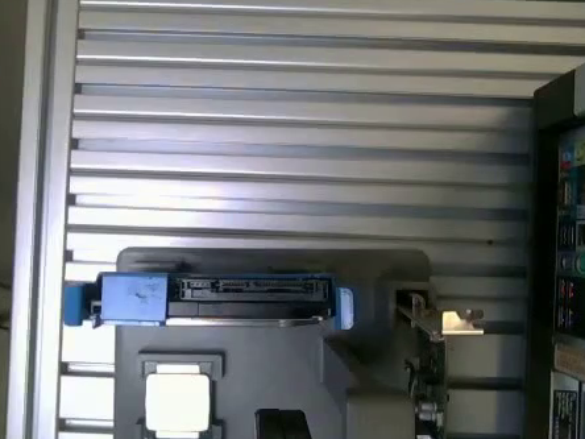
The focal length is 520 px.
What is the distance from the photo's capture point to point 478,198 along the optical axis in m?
0.379

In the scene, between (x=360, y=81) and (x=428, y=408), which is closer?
(x=428, y=408)

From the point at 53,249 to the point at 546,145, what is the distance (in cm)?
34.5

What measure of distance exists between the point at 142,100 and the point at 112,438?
0.237 metres

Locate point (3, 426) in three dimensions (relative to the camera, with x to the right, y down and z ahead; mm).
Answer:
(-661, 475, 1112)

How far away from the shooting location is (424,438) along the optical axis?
11.33 inches

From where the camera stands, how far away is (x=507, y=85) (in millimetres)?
385

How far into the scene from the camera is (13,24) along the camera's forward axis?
1168mm

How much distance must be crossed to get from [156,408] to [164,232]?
4.63 inches

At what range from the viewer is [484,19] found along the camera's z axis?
0.386 metres

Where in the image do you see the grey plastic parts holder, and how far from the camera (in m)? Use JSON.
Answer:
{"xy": [376, 270], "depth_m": 0.364}

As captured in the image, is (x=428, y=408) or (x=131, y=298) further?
(x=428, y=408)

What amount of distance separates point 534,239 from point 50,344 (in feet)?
1.115

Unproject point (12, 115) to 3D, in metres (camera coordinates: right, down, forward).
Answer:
(-0.651, -0.243, 1.151)

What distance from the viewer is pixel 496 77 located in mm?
384

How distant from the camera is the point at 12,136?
1.147 metres

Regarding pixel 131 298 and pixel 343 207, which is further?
pixel 343 207

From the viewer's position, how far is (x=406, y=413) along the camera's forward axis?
21.9cm

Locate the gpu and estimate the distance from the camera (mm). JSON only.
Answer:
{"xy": [426, 369], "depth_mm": 310}
